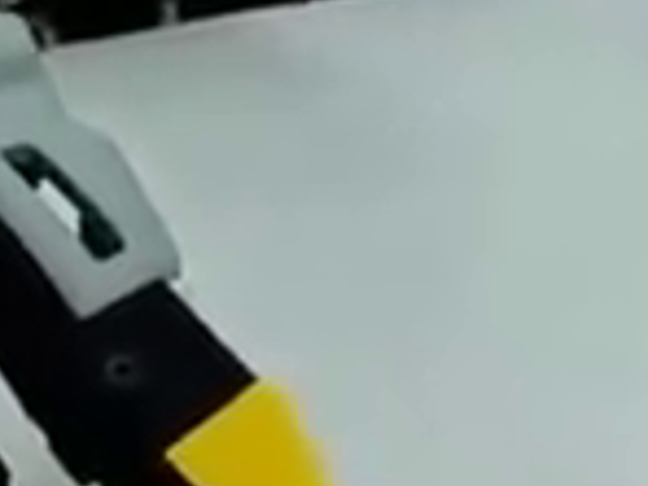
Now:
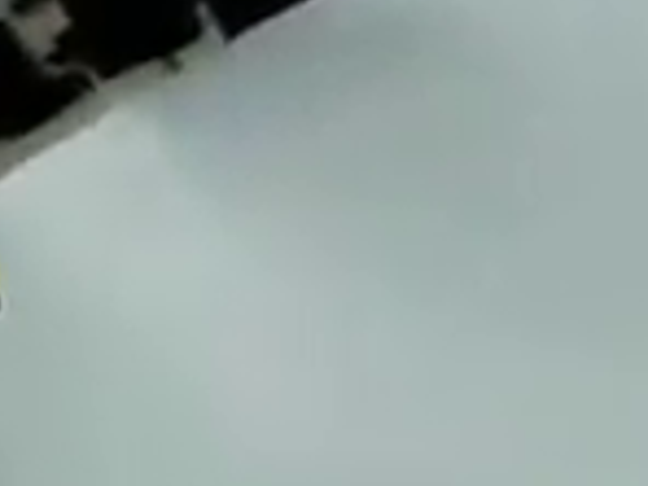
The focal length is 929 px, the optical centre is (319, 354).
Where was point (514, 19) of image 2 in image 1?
[392, 84]
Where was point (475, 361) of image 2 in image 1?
hidden
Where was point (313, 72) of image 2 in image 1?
[199, 78]
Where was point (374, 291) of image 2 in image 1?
hidden
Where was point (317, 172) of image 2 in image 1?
[154, 163]
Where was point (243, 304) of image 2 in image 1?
hidden
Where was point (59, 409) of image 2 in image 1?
out of view
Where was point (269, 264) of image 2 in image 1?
hidden
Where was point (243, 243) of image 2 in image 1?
hidden
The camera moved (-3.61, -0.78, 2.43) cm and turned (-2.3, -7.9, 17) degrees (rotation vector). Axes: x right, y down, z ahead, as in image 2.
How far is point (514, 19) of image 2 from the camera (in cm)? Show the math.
In image 1: (392, 84)
Lens distortion: too large to triangulate
Depth by eye ~ 37.9 cm
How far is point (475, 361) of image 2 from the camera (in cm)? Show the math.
In image 1: hidden, so can't triangulate
Depth by eye ~ 22.0 cm
